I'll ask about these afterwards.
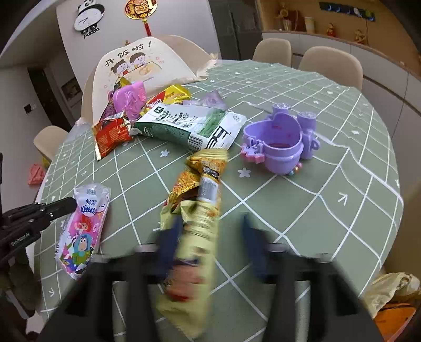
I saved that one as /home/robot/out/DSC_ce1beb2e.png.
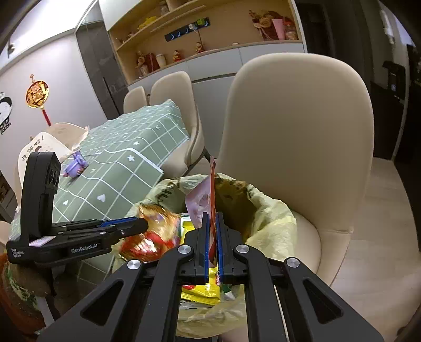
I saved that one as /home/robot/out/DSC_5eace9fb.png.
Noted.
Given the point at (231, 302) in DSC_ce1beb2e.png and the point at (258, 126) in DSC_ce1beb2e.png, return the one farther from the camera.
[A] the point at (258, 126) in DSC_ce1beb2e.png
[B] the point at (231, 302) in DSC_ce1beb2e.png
A
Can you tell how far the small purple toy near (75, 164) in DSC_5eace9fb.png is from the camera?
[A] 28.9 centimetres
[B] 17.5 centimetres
A
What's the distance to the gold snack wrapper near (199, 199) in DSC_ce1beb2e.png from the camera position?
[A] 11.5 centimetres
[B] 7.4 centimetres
A
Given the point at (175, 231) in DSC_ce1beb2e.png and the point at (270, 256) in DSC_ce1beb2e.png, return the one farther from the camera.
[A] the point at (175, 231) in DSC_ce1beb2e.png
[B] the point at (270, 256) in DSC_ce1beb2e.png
A
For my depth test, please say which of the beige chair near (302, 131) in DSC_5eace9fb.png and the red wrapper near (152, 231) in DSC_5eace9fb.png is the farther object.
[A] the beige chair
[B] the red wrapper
A
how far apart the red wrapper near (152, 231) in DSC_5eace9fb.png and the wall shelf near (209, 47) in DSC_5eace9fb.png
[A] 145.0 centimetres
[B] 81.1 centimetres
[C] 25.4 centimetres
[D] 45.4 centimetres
A
